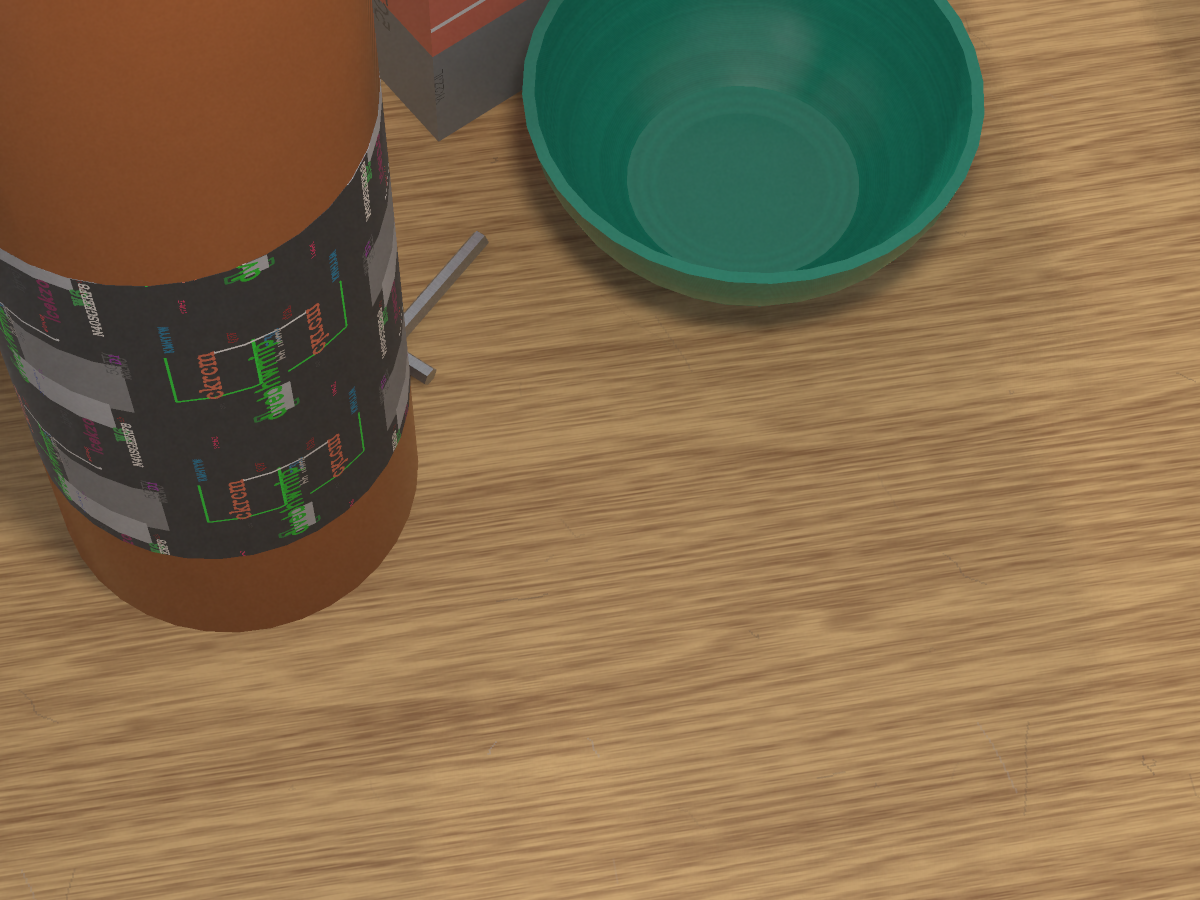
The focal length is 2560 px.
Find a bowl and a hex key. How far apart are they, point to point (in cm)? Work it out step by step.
Bowl: pixel (753, 135), depth: about 67.7 cm
Hex key: pixel (436, 294), depth: about 65.2 cm
Difference in the image plane: about 9.3 cm
Depth difference = 67.7 - 65.2 = 2.5 cm
Straight-line distance = sqrt(difference in the image plane^2 + depth difference^2) = sqrt(9.3^2 + 2.5^2) = 9.6 cm
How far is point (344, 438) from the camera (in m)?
0.555
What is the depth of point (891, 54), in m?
0.666
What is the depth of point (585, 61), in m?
0.662
